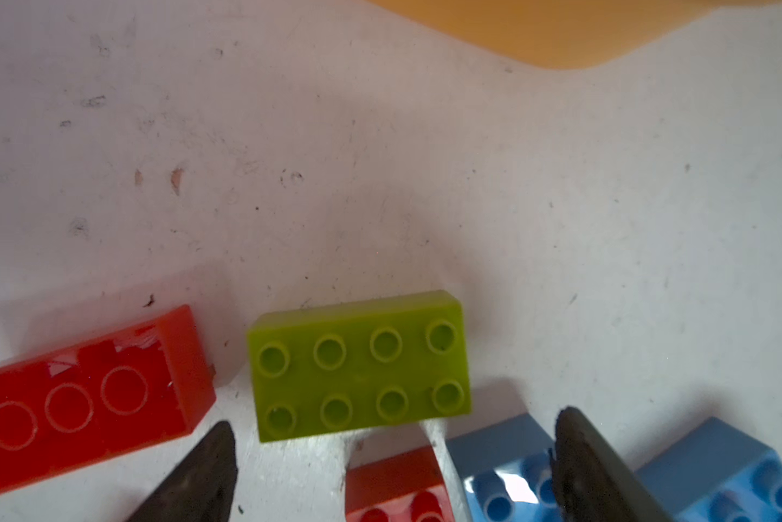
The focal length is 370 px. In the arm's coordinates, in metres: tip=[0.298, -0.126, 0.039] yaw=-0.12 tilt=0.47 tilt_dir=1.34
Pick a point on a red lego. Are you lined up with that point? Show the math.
Red lego: at (403, 504)
Going straight down, the gripper lands at: (358, 421)
Offset right in the picture: about 0.013 m
Offset up in the picture: about -0.025 m
Picture right, in the arm's axes = (cos(yaw), sin(yaw)) = (cos(-0.12), sin(-0.12)) = (0.993, -0.120)
Picture up, in the arm's axes = (-sin(yaw), cos(yaw)) = (0.120, 0.993)
Move = offset right * picture right + offset up * picture up = 0.013 * (0.993, -0.120) + (-0.025) * (0.120, 0.993) = (0.010, -0.026) m
Goal = tip + move = (0.298, -0.126) + (0.010, -0.026) = (0.308, -0.152) m
Distance to move = sqrt(0.010^2 + (-0.026)^2) = 0.028 m
Lined up (within 0.02 m)? 0.028 >= 0.02, so no
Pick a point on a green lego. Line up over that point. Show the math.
Green lego: at (358, 366)
Going straight down, the gripper lands at: (358, 421)
Offset right in the picture: about 0.000 m
Offset up in the picture: about 0.015 m
Picture right, in the arm's axes = (cos(yaw), sin(yaw)) = (cos(-0.12), sin(-0.12)) = (0.993, -0.120)
Picture up, in the arm's axes = (-sin(yaw), cos(yaw)) = (0.120, 0.993)
Move = offset right * picture right + offset up * picture up = 0.000 * (0.993, -0.120) + 0.015 * (0.120, 0.993) = (0.002, 0.015) m
Goal = tip + move = (0.298, -0.126) + (0.002, 0.015) = (0.300, -0.111) m
Distance to move = sqrt(0.002^2 + 0.015^2) = 0.015 m
Lined up to begin with (within 0.02 m)? 0.015 < 0.02, so yes
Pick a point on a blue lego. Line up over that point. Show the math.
Blue lego: at (505, 487)
Going straight down, the gripper lands at: (358, 421)
Offset right in the picture: about 0.031 m
Offset up in the picture: about -0.002 m
Picture right, in the arm's axes = (cos(yaw), sin(yaw)) = (cos(-0.12), sin(-0.12)) = (0.993, -0.120)
Picture up, in the arm's axes = (-sin(yaw), cos(yaw)) = (0.120, 0.993)
Move = offset right * picture right + offset up * picture up = 0.031 * (0.993, -0.120) + (-0.002) * (0.120, 0.993) = (0.031, -0.006) m
Goal = tip + move = (0.298, -0.126) + (0.031, -0.006) = (0.329, -0.132) m
Distance to move = sqrt(0.031^2 + (-0.006)^2) = 0.032 m
Lined up to begin with (within 0.02 m)? 0.032 >= 0.02, so no
